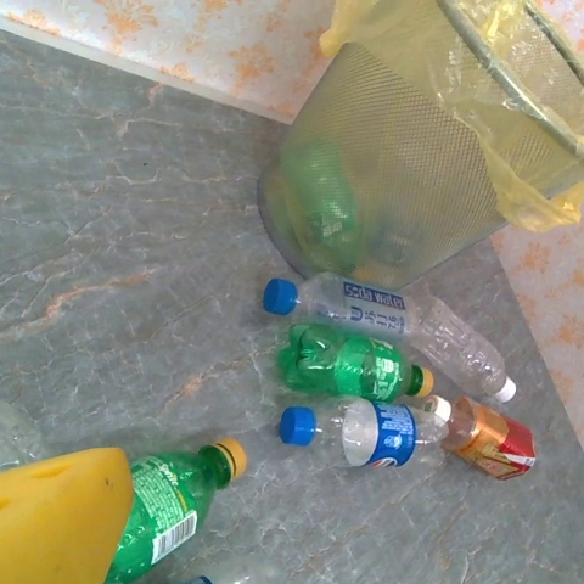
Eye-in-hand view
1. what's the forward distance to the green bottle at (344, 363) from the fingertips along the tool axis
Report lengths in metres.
0.28 metres.
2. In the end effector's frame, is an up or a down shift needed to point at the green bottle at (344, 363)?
Down.
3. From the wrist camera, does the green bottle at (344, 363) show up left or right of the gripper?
Left.
